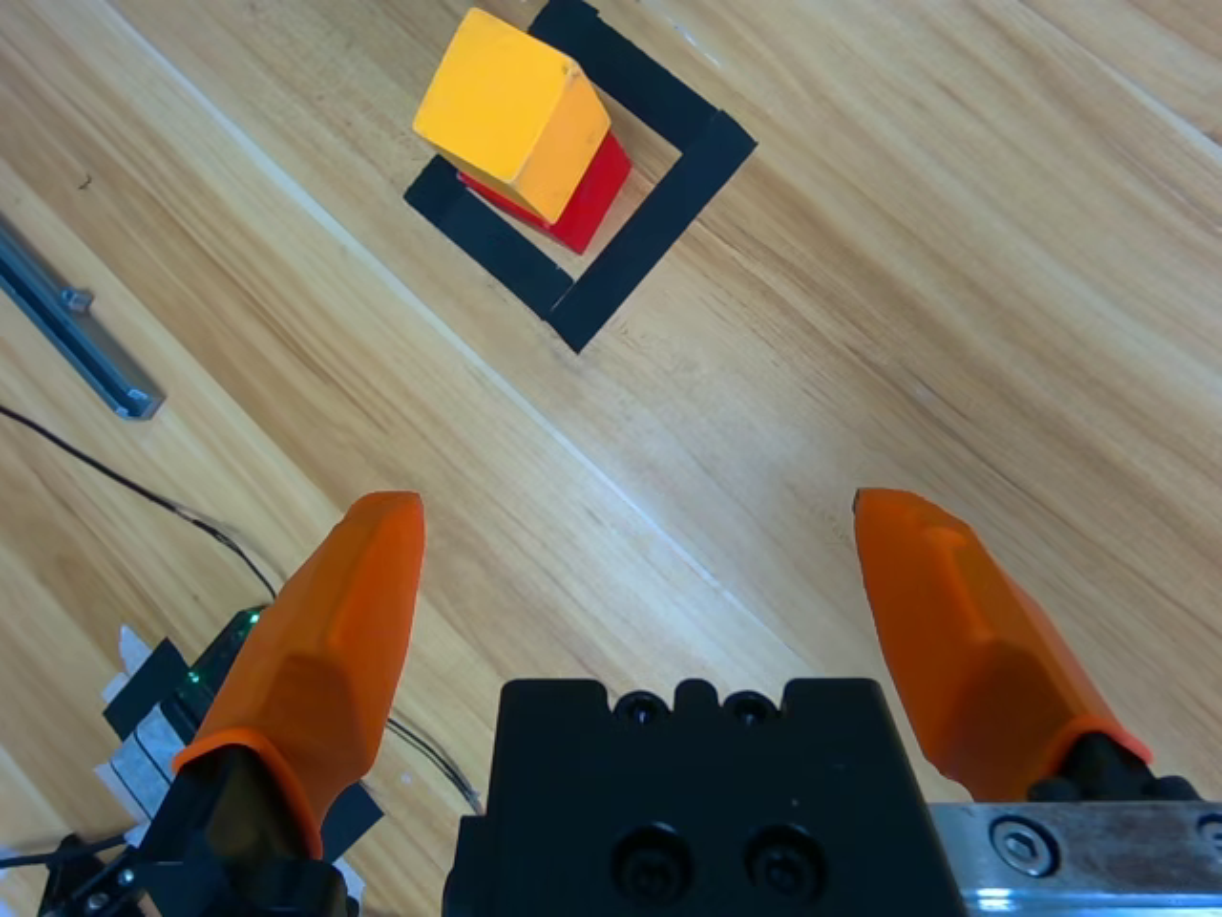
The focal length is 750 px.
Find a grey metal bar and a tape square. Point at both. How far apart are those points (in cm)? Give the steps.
Grey metal bar: at (73, 329), depth ≈ 33.5 cm
Tape square: at (657, 211), depth ≈ 28.4 cm
Gap in the image plane ≈ 26.4 cm
Depth gap = 33.5 − 28.4 = 5.1 cm
Total distance = √(gap in the image plane² + depth gap²) = √(26.4² + 5.1²) = 26.9 cm
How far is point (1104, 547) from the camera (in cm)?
25.1
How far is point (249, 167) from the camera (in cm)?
32.7
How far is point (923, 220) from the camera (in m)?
0.26
